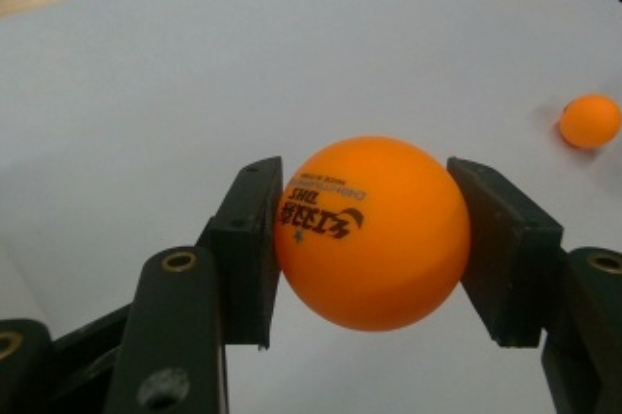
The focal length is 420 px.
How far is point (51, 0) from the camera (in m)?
0.318
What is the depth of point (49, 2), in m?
0.316
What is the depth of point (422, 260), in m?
0.079
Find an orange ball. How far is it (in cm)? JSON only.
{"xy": [592, 114], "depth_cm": 30.2}
